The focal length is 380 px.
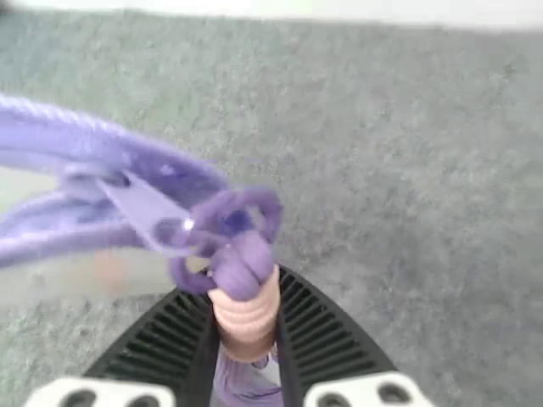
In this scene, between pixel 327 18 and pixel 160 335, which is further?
pixel 327 18

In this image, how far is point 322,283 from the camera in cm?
25.9

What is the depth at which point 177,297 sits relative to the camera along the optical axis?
0.361ft

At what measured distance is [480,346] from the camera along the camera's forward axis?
0.746 feet

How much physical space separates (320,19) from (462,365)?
1.101ft

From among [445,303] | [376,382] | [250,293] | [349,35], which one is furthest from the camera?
[349,35]

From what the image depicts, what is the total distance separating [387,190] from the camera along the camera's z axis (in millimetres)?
289

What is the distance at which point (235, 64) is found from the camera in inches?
15.10

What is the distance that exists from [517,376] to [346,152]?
188 millimetres

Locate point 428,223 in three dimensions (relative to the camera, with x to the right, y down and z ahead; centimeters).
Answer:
(10.5, 1.4, 27.1)

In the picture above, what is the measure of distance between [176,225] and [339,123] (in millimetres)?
260

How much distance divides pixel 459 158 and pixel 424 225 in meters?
0.067

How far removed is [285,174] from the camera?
0.309 m

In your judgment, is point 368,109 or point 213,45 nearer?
point 368,109

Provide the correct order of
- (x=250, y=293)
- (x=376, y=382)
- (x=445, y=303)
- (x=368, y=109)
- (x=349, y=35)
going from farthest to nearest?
(x=349, y=35), (x=368, y=109), (x=445, y=303), (x=250, y=293), (x=376, y=382)

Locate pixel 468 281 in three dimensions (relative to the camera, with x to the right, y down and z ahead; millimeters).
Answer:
(122, 50, 248)

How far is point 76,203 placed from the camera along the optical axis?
9.2cm

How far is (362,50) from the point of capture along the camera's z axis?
1.213 ft

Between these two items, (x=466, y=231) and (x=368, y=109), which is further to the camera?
(x=368, y=109)

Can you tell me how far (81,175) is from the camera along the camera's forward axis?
0.089 m

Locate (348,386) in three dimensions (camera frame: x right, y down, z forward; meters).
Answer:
(0.014, 0.036, 0.076)

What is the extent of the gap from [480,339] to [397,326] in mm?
48

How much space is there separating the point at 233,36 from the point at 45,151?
36.3 centimetres
